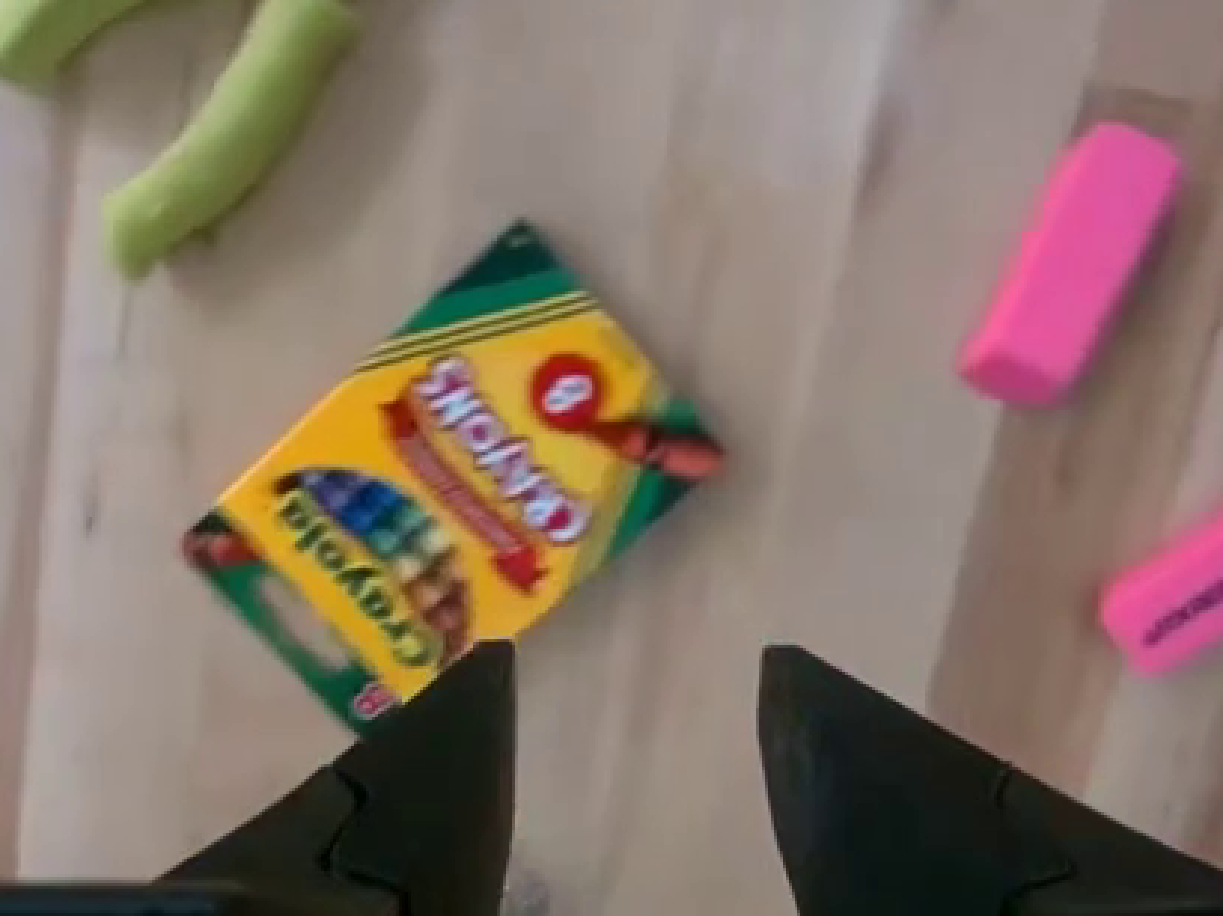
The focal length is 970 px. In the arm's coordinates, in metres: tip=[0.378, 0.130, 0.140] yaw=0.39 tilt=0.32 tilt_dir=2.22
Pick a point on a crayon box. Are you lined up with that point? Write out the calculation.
Crayon box: pixel (459, 510)
Spot straight below the gripper: (639, 594)
Error right in the image ≈ -0.041 m
Error up in the image ≈ 0.021 m
Image right, in the arm's axes = (cos(yaw), sin(yaw)) = (cos(0.39), sin(0.39)) = (0.925, 0.380)
Image up, in the arm's axes = (-sin(yaw), cos(yaw)) = (-0.380, 0.925)
Move = error right × image right + error up × image up = -0.041 × (0.925, 0.380) + 0.021 × (-0.380, 0.925) = (-0.046, 0.004) m
New position = tip + move = (0.378, 0.130) + (-0.046, 0.004) = (0.332, 0.134) m
Distance to move = √((-0.046)² + 0.004²) = 0.046 m
Lined up (within 0.02 m)? 0.046 ≥ 0.02, so no
